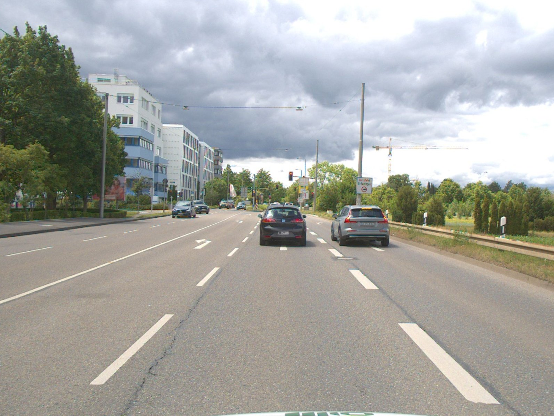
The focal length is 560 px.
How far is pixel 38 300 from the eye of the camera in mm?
8763

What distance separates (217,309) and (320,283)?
3.09 m

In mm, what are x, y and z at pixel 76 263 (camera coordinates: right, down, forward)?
(-4898, 1299, 13895)

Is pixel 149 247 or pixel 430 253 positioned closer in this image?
pixel 430 253

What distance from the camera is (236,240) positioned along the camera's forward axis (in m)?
23.1

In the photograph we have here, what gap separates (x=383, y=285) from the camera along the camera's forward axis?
10.6 m

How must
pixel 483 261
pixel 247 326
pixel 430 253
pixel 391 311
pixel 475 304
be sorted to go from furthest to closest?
pixel 430 253
pixel 483 261
pixel 475 304
pixel 391 311
pixel 247 326

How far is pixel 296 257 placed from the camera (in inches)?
637

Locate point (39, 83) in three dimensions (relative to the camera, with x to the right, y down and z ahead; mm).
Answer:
(-16064, -8038, 38485)

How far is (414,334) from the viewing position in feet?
21.8

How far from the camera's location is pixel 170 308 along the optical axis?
26.8 ft

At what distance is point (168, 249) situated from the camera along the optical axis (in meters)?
18.2

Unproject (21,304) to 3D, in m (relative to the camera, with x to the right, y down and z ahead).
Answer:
(-3.72, 1.35, 8.34)

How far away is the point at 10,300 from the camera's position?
8.68m

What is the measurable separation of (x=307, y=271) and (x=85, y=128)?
3054 cm

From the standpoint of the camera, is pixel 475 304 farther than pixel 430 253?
No

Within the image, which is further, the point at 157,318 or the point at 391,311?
the point at 391,311

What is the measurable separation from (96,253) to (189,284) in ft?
22.5

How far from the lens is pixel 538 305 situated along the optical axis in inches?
338

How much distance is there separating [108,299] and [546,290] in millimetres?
7632

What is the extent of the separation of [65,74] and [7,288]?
107 feet

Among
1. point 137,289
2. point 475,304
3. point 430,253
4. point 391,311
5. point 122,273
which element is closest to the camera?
point 391,311

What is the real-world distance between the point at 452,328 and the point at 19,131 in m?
38.5
